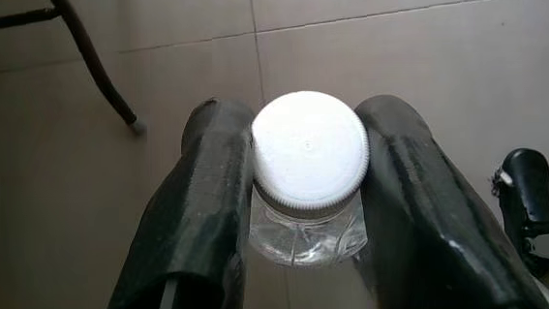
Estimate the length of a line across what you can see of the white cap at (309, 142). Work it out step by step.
Actual span ≈ 2.8 cm
Endpoints: (306, 91), (315, 209)
Span in pixels = sqrt((315 - 306)^2 + (209 - 91)^2) = 118 px
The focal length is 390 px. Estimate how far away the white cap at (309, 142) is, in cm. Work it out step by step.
Depth = focal length * actual span / span in pixels = 390 * 2.8 / 118 = 9.3 cm
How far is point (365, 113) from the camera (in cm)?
9.3
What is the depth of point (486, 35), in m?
0.65
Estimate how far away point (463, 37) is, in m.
0.66
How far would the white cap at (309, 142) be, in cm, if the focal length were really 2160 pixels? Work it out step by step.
Depth = focal length * actual span / span in pixels = 2160 * 2.8 / 118 = 51.3 cm
